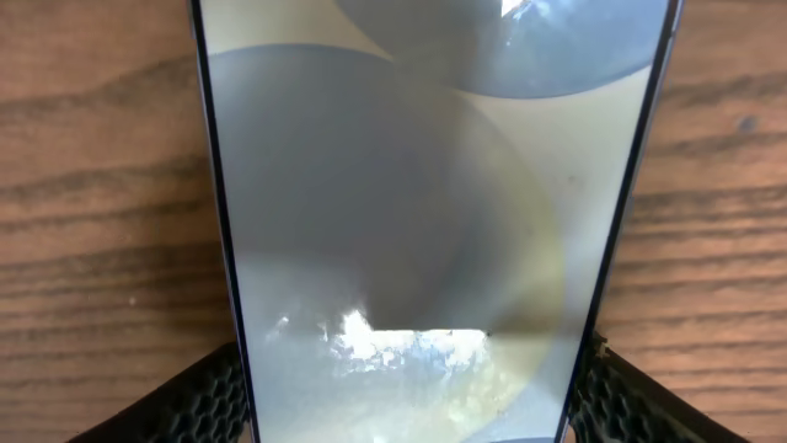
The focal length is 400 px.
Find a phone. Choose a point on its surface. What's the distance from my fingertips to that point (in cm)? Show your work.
Where the fingertips would meet: pixel (390, 363), depth: about 9.5 cm
Phone: pixel (427, 124), depth: about 7.0 cm
Ahead = object depth - fingertip depth = 7.0 - 9.5 = -2.5 cm
Right of the fingertips: about 0.7 cm
Down from the fingertips: about -5.1 cm
Distance = sqrt(ahead^2 + right^2 + down^2) = sqrt((-2.5)^2 + 0.7^2 + (-5.1)^2) = 5.7 cm
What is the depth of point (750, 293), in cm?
8.9
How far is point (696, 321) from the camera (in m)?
0.09
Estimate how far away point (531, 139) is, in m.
0.07
